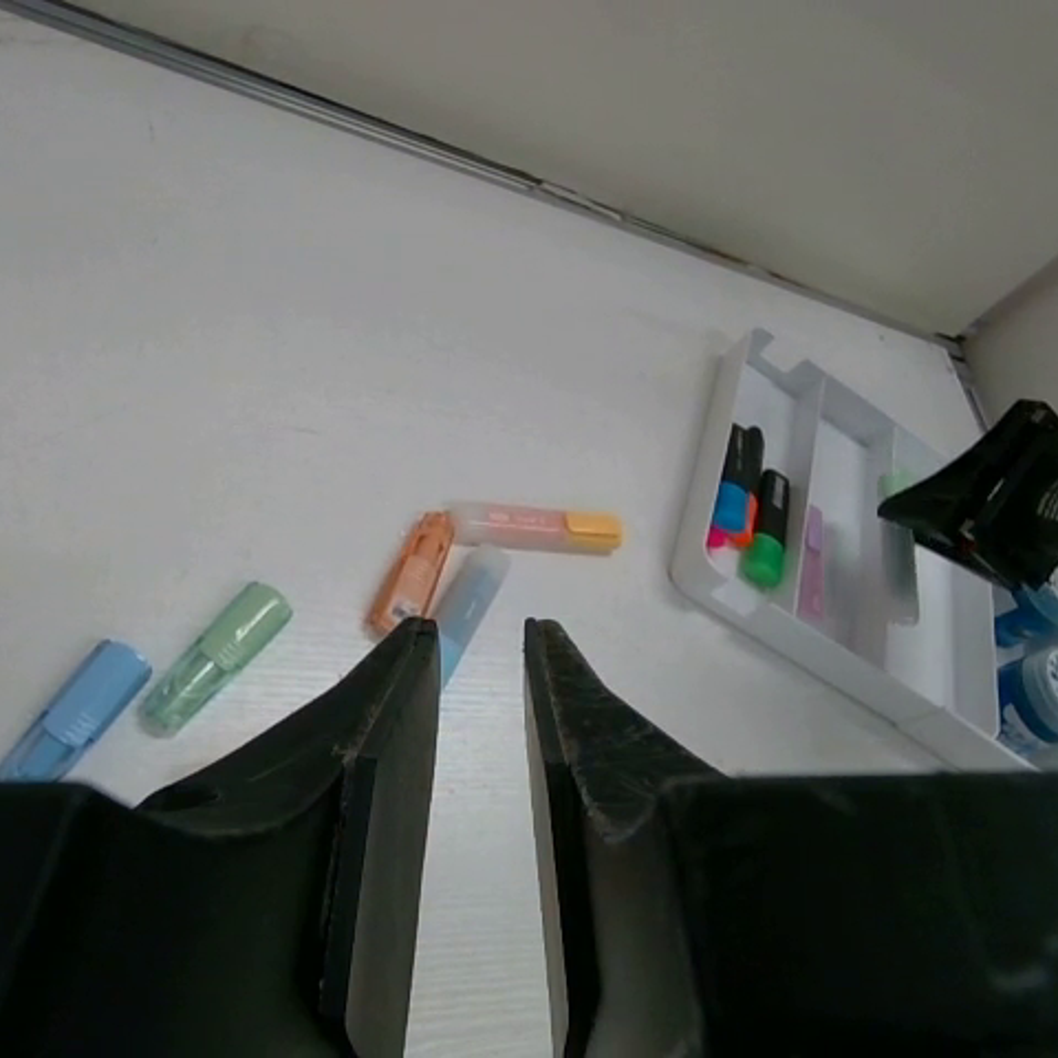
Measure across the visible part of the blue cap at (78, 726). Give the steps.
True size ≈ 2.3 cm
Endpoints: (50, 703), (94, 740)
Size in pixels = sqrt((94 - 50)^2 + (740 - 703)^2) = 57 px
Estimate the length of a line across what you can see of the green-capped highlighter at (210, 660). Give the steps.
True size ≈ 8.4 cm
Endpoints: (146, 725), (277, 594)
Size in pixels = sqrt((277 - 146)^2 + (725 - 594)^2) = 185 px
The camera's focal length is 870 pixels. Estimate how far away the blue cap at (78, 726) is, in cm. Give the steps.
Depth = focal length * true size / size in pixels = 870 * 2.3 / 57 = 35.1 cm
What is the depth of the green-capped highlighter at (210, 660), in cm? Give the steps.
Depth = focal length * true size / size in pixels = 870 * 8.4 / 185 = 39.5 cm
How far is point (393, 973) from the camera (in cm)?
9.6
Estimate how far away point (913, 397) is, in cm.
83.6
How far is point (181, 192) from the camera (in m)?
0.53
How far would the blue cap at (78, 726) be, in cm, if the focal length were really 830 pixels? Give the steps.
Depth = focal length * true size / size in pixels = 830 * 2.3 / 57 = 33.5 cm
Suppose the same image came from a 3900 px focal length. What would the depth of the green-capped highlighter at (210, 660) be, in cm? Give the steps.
Depth = focal length * true size / size in pixels = 3900 * 8.4 / 185 = 177.1 cm
